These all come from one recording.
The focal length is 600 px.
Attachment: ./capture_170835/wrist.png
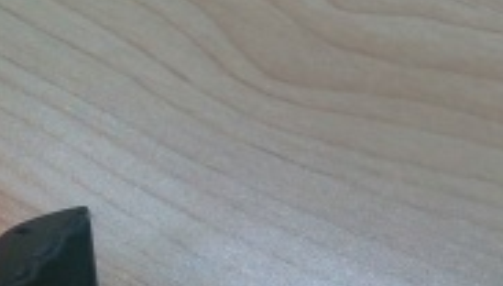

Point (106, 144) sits 12 cm from the camera.
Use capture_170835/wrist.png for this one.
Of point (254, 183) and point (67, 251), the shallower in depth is point (67, 251).
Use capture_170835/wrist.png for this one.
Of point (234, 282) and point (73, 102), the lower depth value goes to point (234, 282).
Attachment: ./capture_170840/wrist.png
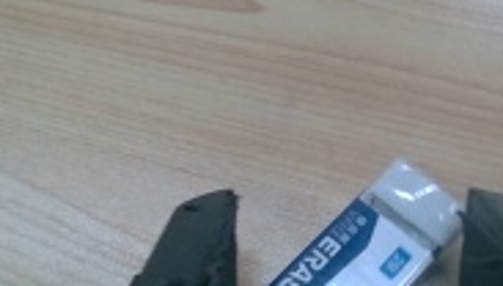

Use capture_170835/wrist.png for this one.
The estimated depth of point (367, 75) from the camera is 13 cm.
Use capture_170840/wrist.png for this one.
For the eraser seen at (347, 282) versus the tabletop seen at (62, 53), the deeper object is the tabletop.
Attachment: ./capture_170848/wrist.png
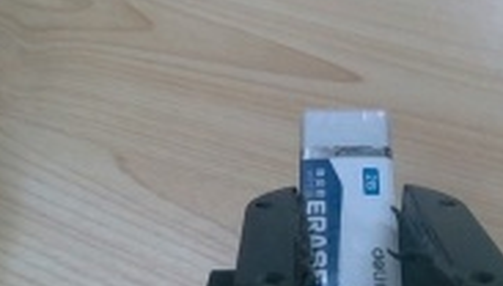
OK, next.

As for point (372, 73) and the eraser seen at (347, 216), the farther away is point (372, 73).
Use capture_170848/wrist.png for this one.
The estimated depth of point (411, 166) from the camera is 16 cm.
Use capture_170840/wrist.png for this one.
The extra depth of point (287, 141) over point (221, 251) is 4 cm.
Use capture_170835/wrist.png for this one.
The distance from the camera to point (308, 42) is 13 cm.
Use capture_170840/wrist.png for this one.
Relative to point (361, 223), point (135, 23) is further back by 4 cm.
